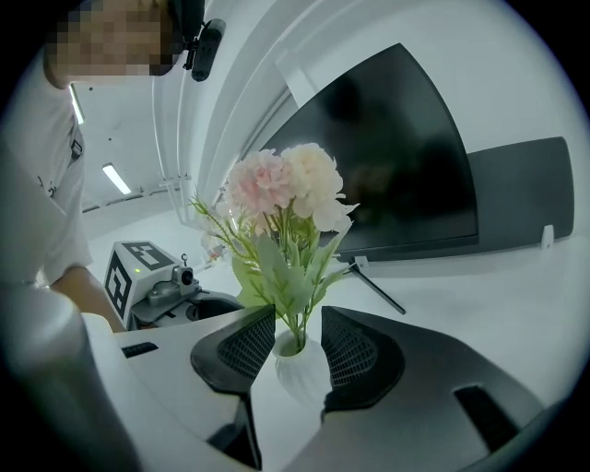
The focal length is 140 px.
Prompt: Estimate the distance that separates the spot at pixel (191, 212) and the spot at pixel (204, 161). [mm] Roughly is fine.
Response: 2085

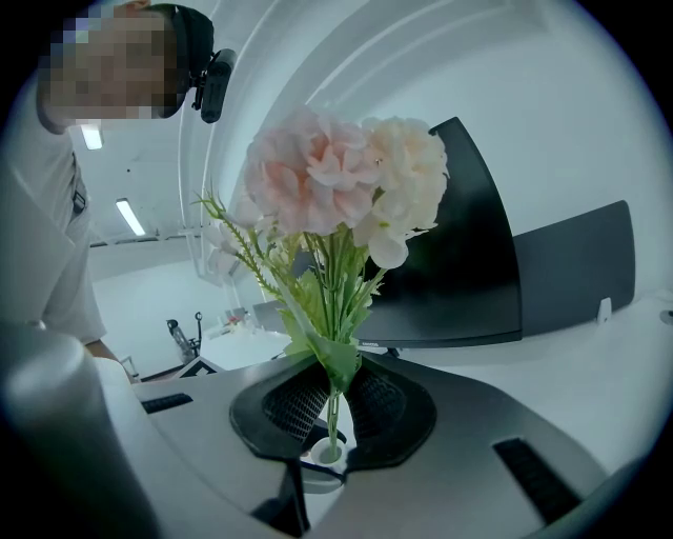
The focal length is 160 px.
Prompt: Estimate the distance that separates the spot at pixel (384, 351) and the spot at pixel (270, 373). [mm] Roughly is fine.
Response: 473

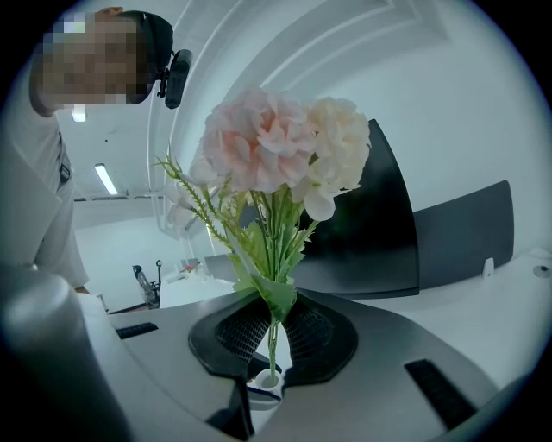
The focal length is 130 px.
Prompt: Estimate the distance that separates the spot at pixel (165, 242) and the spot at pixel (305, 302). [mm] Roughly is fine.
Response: 4168

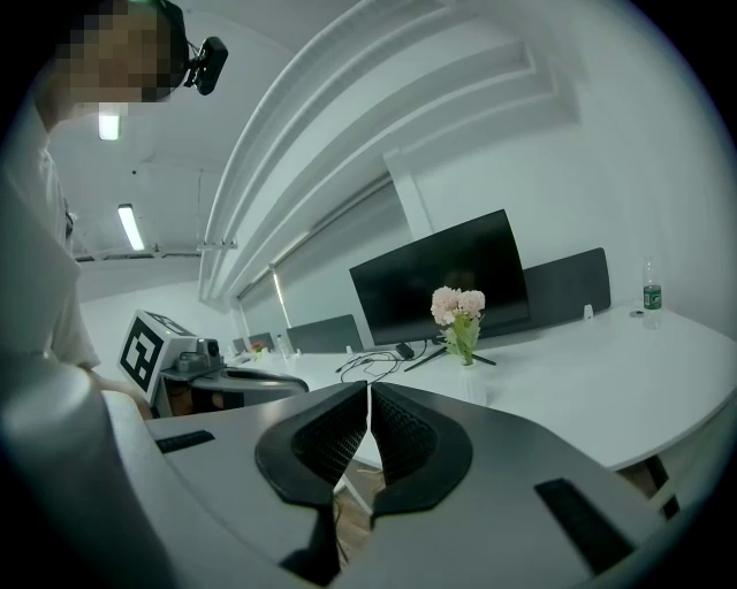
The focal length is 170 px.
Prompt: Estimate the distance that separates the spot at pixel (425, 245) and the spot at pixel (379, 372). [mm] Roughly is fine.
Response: 540

